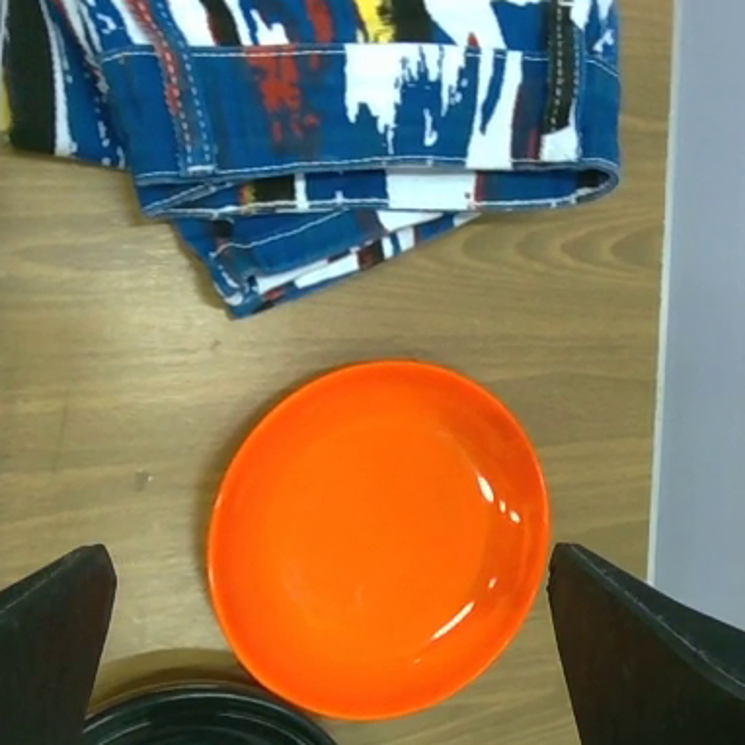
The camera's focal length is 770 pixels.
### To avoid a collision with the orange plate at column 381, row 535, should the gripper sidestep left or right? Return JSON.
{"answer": "left"}

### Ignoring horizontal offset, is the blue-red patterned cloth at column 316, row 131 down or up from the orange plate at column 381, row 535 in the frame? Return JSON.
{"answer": "up"}

